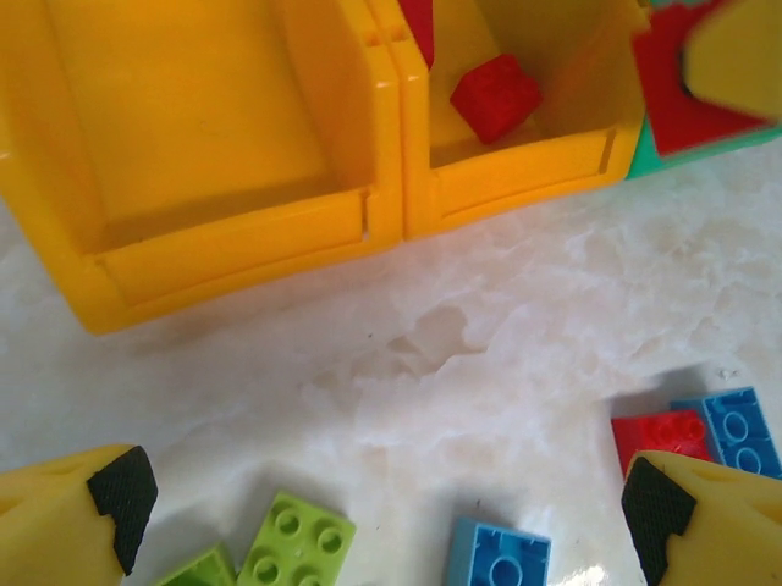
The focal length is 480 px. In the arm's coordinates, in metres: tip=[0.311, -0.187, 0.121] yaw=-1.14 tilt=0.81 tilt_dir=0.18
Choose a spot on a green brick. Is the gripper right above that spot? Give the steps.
Green brick: pixel (297, 537)
Where the gripper would land: (317, 463)
Gap right in the image: about -0.008 m
Gap up in the image: about -0.025 m
Image right, in the arm's axes = (cos(yaw), sin(yaw)) = (cos(-1.14), sin(-1.14)) = (0.418, -0.909)
Image up, in the arm's axes = (-sin(yaw), cos(yaw)) = (0.909, 0.418)
Move = gap right * image right + gap up * image up = -0.008 * (0.418, -0.909) + (-0.025) * (0.909, 0.418) = (-0.026, -0.003) m
Goal = tip + move = (0.311, -0.187) + (-0.026, -0.003) = (0.285, -0.190) m
Length of the move = sqrt((-0.026)^2 + (-0.003)^2) = 0.026 m
Lined up (within 0.02 m)? 0.026 >= 0.02, so no
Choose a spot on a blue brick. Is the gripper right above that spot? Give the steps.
Blue brick: pixel (495, 556)
Where the gripper would land: (317, 463)
Gap right in the image: about 0.065 m
Gap up in the image: about -0.032 m
Image right, in the arm's axes = (cos(yaw), sin(yaw)) = (cos(-1.14), sin(-1.14)) = (0.418, -0.909)
Image up, in the arm's axes = (-sin(yaw), cos(yaw)) = (0.909, 0.418)
Move = gap right * image right + gap up * image up = 0.065 * (0.418, -0.909) + (-0.032) * (0.909, 0.418) = (-0.002, -0.072) m
Goal = tip + move = (0.311, -0.187) + (-0.002, -0.072) = (0.309, -0.259) m
Length of the move = sqrt((-0.002)^2 + (-0.072)^2) = 0.072 m
Lined up (within 0.02 m)? 0.072 >= 0.02, so no
